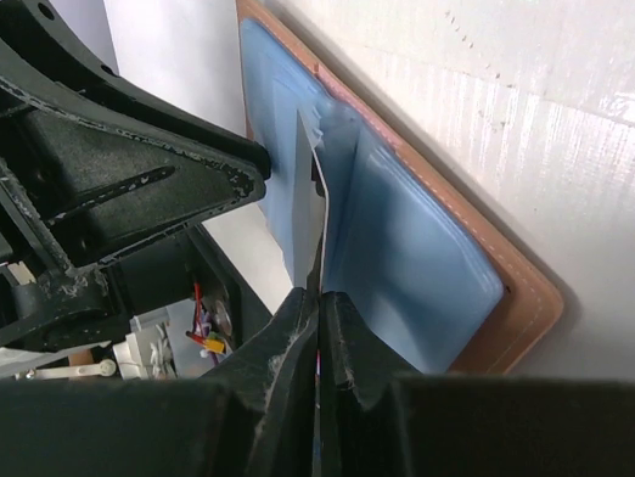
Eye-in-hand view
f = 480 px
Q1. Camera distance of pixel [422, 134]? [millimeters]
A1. Maybe 132 millimeters.

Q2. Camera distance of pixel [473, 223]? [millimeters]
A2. Maybe 117 millimeters.

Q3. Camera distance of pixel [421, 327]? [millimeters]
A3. Maybe 140 millimeters.

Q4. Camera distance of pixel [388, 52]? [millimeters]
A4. Maybe 135 millimeters.

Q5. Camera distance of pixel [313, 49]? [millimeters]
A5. Maybe 166 millimeters.

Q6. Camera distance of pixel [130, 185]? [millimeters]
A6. Maybe 175 millimeters.

